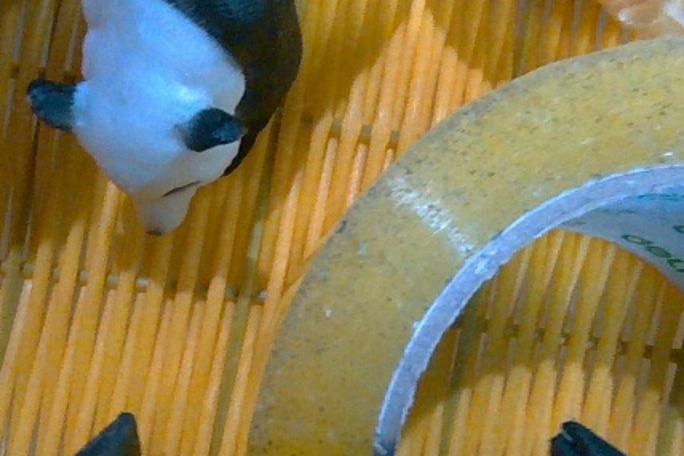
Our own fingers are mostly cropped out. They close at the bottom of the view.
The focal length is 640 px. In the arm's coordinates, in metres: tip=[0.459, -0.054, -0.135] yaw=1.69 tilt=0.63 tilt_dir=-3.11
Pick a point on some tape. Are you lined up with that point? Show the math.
Tape: at (315, 394)
Going straight down, the gripper lands at: (337, 440)
Error right in the image ≈ -0.008 m
Error up in the image ≈ 0.008 m
Image right, in the arm's axes = (cos(yaw), sin(yaw)) = (cos(1.69), sin(1.69)) = (-0.119, 0.993)
Image up, in the arm's axes = (-sin(yaw), cos(yaw)) = (-0.993, -0.119)
Move = error right · image right + error up · image up = -0.008 · (-0.119, 0.993) + 0.008 · (-0.993, -0.119) = (-0.007, -0.009) m
Goal = tip + move = (0.459, -0.054) + (-0.007, -0.009) = (0.452, -0.063) m
Length of the move = √((-0.007)² + (-0.009)²) = 0.011 m
Lined up (within 0.02 m)? 0.011 < 0.02, so yes
